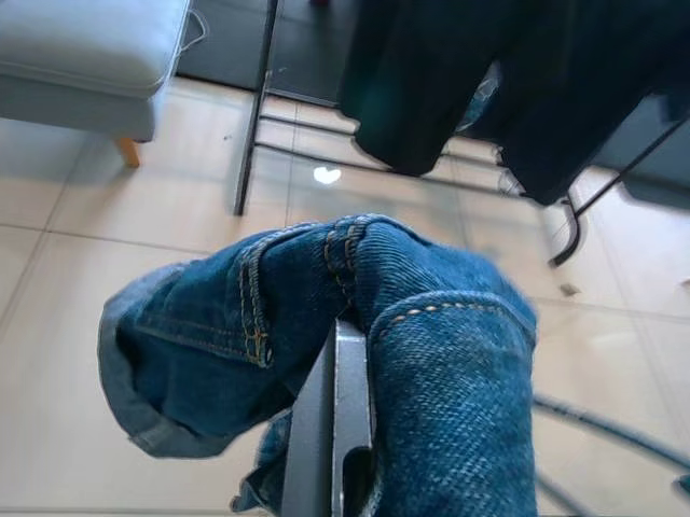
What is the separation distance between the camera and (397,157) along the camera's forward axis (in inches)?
38.01

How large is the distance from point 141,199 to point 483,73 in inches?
31.01

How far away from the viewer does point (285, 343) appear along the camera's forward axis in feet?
0.458

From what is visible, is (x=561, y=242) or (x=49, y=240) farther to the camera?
(x=561, y=242)

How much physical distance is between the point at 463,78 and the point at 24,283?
94.4cm

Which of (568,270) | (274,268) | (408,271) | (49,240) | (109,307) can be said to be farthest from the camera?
(568,270)

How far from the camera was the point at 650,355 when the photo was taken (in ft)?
4.175

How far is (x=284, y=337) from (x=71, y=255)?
96.0cm

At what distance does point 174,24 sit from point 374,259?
1.017m

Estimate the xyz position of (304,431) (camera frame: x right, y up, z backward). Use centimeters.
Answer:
(-0.7, -2.9, -7.4)

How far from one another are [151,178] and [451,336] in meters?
1.114

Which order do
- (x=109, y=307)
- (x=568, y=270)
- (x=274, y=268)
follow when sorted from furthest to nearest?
(x=568, y=270) > (x=109, y=307) > (x=274, y=268)

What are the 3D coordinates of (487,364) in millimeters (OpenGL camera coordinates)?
(25, -19, -78)

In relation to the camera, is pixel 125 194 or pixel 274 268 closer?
pixel 274 268

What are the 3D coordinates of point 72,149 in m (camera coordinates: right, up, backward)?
(-0.653, 0.256, -1.038)

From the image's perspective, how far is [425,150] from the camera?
944 millimetres

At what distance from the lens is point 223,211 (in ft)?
3.494

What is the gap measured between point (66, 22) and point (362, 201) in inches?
29.60

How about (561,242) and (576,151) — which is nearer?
(576,151)

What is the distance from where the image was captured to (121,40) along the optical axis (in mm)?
807

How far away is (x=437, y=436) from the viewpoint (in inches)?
2.71

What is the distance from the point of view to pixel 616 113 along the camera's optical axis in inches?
35.54

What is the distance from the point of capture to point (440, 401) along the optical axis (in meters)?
0.072
